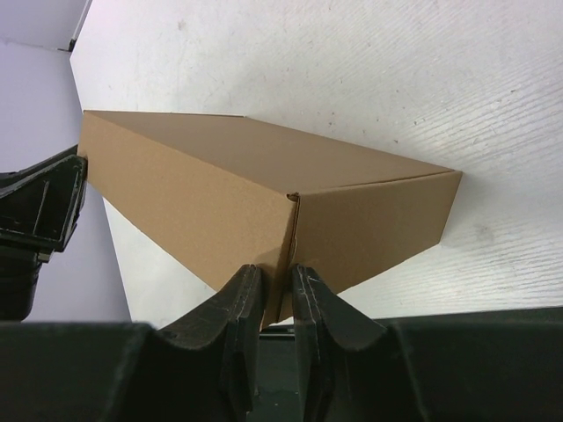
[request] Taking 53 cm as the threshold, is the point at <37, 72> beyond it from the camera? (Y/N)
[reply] Y
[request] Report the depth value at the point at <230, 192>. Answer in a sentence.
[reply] The photo places the point at <230, 192> at a depth of 15.5 cm.
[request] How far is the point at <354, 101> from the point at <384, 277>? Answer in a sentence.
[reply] The distance separating the point at <354, 101> and the point at <384, 277> is roughly 16.2 cm.
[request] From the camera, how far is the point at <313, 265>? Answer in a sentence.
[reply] The distance from the camera to the point at <313, 265> is 15.0 cm.
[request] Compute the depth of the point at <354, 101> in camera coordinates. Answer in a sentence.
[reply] The photo places the point at <354, 101> at a depth of 31.3 cm.
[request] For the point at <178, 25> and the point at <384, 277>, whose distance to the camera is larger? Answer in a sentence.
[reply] Comparing how far the point at <178, 25> and the point at <384, 277> are from the camera, the farther is the point at <178, 25>.
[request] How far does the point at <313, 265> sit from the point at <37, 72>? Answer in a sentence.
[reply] The point at <313, 265> lies at a distance from the point at <37, 72> of about 98.9 cm.
